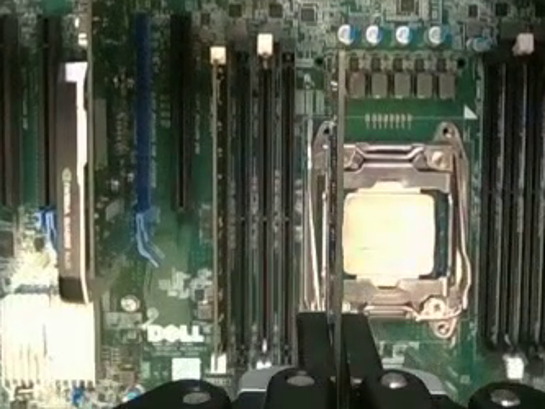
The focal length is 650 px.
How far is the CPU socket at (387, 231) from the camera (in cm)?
30.8
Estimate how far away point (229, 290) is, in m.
0.30
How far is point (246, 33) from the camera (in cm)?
29.8
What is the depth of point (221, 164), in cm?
29.8
